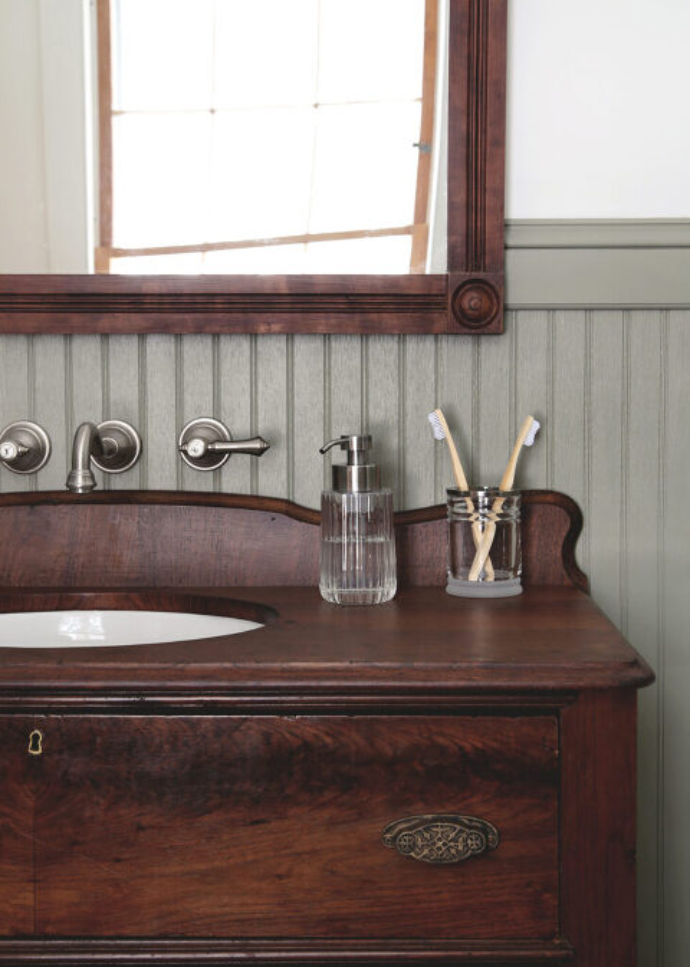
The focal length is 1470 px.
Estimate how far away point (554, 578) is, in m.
1.572
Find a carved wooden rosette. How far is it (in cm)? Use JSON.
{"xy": [476, 303], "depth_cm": 157.9}
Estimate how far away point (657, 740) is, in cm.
160.8
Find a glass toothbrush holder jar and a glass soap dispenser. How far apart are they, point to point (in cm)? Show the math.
Glass toothbrush holder jar: pixel (483, 543), depth: about 149.7 cm
Glass soap dispenser: pixel (357, 530), depth: about 147.1 cm
Offset in the image plane: about 13.0 cm
Depth offset = 149.7 - 147.1 = 2.6 cm
Distance = sqrt(offset in the image plane^2 + depth offset^2) = sqrt(13.0^2 + 2.6^2) = 13.3 cm
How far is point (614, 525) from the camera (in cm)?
160.5
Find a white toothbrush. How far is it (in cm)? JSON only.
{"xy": [457, 473], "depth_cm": 153.6}
